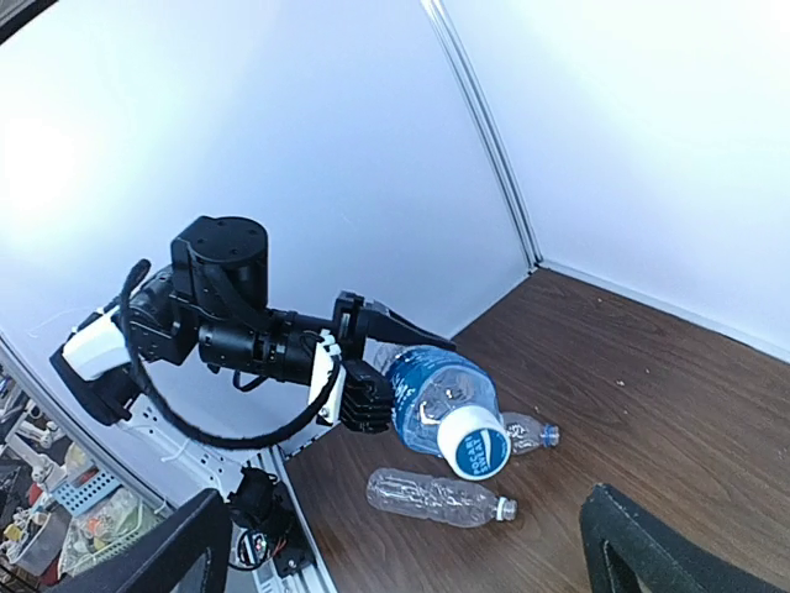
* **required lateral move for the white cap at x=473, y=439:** right
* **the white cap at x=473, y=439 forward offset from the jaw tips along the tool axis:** 74 millimetres
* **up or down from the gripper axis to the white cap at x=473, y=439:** down
